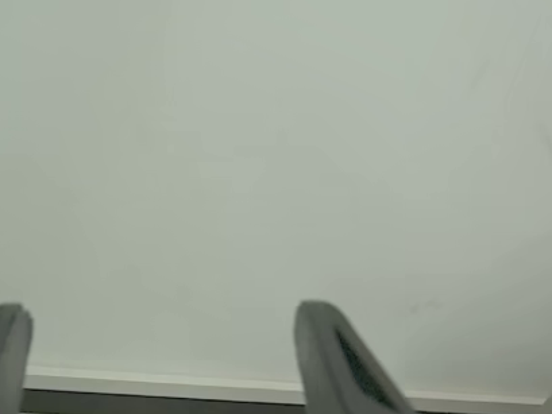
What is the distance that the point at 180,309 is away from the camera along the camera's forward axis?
744mm

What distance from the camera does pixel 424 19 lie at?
0.676 meters

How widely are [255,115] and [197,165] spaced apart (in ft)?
0.246

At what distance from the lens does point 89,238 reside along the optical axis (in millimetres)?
676

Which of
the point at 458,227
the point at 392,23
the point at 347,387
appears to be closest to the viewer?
the point at 347,387

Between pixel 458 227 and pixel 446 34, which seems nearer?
pixel 446 34

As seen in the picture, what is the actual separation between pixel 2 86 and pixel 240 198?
26.5 cm

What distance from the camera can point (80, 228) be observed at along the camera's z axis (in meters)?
0.669

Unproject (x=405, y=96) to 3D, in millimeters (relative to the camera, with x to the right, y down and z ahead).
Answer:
(125, -108, 705)

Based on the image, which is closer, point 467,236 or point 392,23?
point 392,23

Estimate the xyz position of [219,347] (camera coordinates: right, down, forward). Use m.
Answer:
(-0.066, 0.168, 0.783)

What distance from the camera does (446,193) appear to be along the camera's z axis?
0.770 m

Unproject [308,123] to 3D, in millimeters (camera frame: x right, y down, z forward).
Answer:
(30, -83, 689)

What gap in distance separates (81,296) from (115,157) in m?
0.167

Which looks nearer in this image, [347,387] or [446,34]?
[347,387]

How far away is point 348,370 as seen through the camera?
0.091 metres

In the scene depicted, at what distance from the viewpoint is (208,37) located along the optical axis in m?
0.625

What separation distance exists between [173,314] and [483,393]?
0.449m

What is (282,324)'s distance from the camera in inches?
31.20

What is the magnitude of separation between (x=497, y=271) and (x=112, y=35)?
1.724ft

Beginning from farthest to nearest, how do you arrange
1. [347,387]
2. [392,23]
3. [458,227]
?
[458,227]
[392,23]
[347,387]

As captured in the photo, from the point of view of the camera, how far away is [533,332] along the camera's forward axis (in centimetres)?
90.0

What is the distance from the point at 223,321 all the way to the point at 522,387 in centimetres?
44.1
